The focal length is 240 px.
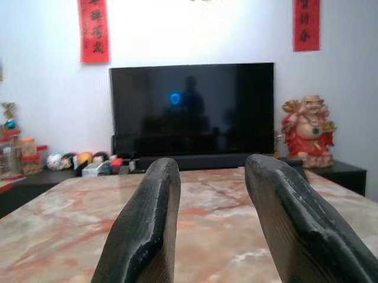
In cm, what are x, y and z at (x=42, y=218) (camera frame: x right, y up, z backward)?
(-33.1, -17.7, -53.8)

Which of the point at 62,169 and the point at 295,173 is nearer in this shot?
the point at 295,173

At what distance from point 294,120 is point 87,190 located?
1190mm

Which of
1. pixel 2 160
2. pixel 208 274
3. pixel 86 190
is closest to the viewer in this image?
pixel 208 274

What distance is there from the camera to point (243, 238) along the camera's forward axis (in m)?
0.407

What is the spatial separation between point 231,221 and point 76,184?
0.571 metres

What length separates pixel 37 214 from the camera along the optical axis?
0.558 m

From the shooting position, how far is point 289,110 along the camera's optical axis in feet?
4.894

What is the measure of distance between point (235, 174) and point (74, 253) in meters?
0.547

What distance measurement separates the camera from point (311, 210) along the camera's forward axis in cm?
6.1

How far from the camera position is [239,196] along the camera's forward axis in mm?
598

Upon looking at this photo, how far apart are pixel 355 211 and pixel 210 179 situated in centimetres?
38.5

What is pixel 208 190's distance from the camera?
65.0 cm

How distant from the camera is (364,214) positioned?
1.546 ft

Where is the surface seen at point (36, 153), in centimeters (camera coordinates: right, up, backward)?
(-94.2, -7.9, -146.6)

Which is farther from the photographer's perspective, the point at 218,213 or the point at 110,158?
the point at 110,158

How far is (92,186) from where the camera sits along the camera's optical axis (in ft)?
2.549
